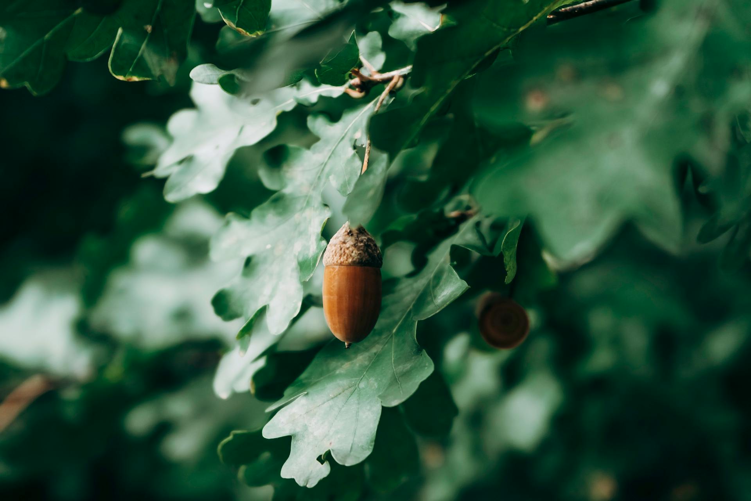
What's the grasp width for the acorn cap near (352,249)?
1.4 cm

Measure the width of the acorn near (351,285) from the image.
1.4 cm

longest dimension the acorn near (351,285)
3.2 cm

